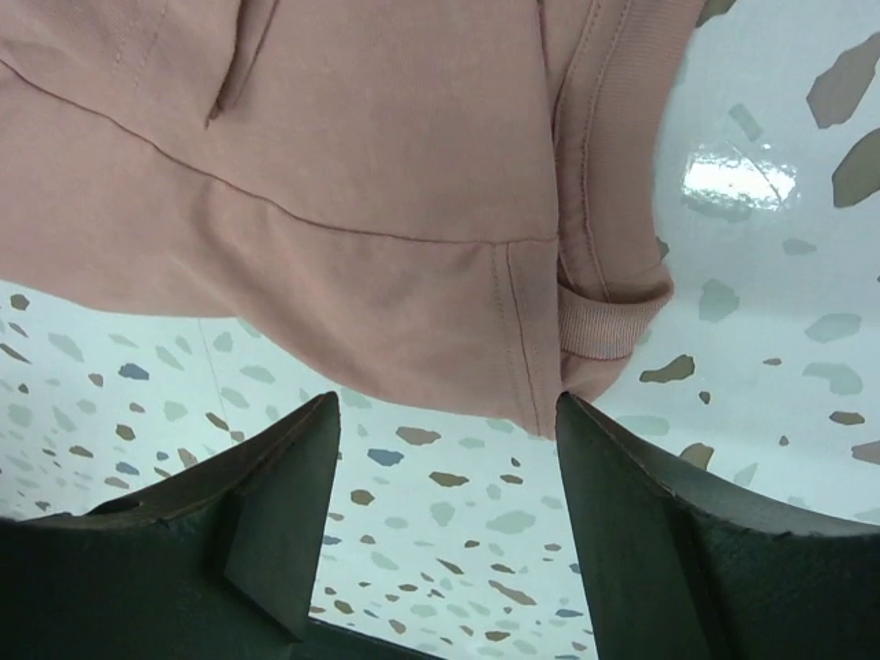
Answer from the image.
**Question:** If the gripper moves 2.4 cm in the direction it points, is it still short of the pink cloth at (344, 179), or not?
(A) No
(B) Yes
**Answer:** (B) Yes

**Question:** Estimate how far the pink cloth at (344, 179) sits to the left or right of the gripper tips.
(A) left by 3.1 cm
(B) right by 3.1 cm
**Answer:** (A) left by 3.1 cm

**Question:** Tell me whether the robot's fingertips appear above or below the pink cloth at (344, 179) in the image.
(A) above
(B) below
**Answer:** (B) below

